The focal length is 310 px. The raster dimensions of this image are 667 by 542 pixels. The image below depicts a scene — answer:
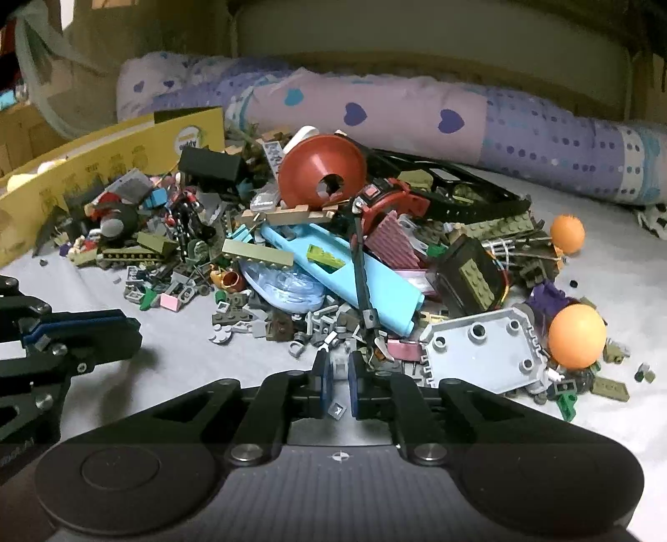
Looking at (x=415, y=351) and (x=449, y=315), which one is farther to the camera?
(x=449, y=315)

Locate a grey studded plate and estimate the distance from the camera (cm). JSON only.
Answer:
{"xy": [479, 350], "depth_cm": 15.9}

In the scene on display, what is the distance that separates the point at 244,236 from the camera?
22.9 centimetres

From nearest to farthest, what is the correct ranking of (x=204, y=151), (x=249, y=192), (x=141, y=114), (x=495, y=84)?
(x=204, y=151), (x=249, y=192), (x=141, y=114), (x=495, y=84)

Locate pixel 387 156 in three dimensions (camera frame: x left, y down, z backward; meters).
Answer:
(-0.040, -0.116, -0.258)

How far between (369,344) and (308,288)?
0.059m

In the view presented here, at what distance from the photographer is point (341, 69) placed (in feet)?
3.943

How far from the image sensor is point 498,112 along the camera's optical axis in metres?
0.418

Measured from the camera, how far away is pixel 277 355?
174mm

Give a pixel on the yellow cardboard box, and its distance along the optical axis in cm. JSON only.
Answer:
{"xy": [125, 154], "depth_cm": 36.4}

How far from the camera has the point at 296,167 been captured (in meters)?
0.222

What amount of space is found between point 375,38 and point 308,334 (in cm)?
144.0

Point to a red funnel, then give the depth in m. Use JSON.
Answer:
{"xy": [321, 171], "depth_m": 0.222}

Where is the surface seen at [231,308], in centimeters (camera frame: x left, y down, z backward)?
(7.4, 1.5, -19.9)

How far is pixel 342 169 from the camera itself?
228 mm

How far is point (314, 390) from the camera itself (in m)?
0.098

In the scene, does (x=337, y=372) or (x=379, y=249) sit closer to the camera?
(x=337, y=372)

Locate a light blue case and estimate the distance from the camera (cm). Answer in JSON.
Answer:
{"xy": [387, 287], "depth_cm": 18.0}

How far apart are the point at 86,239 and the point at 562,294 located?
1.506 feet

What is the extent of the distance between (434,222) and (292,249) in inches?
4.40

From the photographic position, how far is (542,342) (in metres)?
0.169
